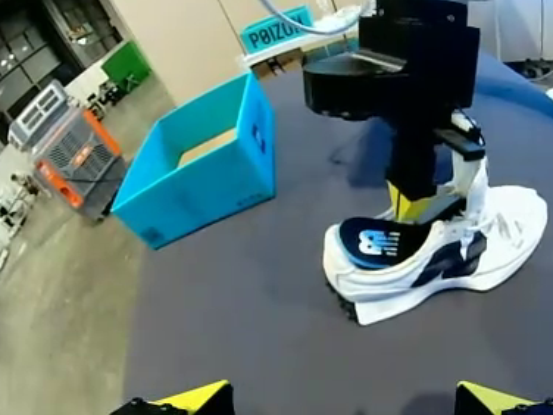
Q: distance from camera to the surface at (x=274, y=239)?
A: 50.2 centimetres.
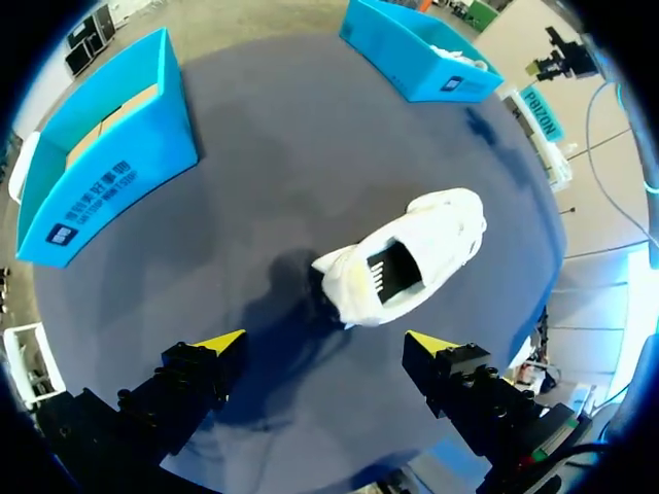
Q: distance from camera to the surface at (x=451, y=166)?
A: 35.0 centimetres.
